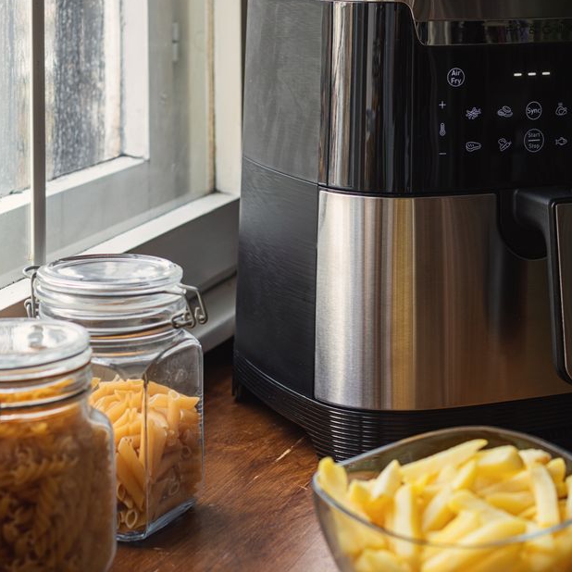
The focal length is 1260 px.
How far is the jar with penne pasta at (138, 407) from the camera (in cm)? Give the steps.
Opposite edges: (73, 256), (178, 517)
Real size ≈ 19.2 cm
Apparent size = sqrt((178 - 73)^2 + (517 - 256)^2) = 281 px
Distance = focal length * real size / apparent size = 1260 * 19.2 / 281 = 86.1 cm
